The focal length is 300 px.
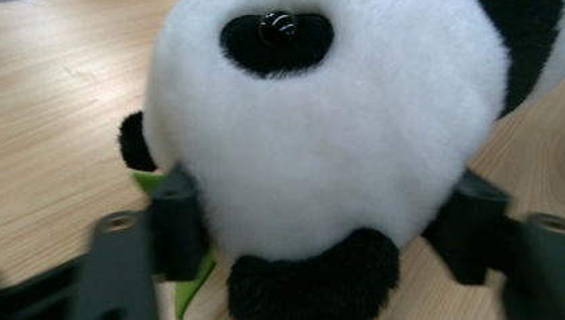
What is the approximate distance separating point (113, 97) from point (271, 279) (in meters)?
0.205

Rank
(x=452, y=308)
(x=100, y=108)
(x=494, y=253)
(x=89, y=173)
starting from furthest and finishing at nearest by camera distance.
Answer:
(x=100, y=108) > (x=89, y=173) > (x=452, y=308) > (x=494, y=253)

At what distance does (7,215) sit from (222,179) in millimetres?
148

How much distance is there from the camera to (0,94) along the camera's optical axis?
204mm

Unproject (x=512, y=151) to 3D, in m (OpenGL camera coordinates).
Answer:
(0.185, 0.007, -0.236)

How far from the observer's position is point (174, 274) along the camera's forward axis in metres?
0.077

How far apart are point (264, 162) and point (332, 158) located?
0.018 m

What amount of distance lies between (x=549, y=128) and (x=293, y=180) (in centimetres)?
30.3

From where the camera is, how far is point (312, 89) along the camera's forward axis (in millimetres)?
79

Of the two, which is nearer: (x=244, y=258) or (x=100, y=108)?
(x=244, y=258)

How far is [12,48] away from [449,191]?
0.325 m

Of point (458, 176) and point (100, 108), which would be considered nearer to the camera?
point (458, 176)

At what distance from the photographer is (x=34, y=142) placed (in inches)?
7.14

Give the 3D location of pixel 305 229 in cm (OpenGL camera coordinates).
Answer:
(0.6, -1.9, -8.2)

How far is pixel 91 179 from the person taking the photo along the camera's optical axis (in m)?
0.170

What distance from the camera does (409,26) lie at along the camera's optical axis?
0.253ft

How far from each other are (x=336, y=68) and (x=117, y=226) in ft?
0.219

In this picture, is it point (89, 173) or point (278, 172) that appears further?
point (89, 173)

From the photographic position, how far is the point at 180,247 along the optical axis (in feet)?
0.246

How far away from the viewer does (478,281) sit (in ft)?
0.246

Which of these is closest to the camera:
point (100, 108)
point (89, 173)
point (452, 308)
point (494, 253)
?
point (494, 253)

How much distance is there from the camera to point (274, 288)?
70 millimetres

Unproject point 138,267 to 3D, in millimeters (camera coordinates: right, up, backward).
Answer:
(-27, -20, -55)
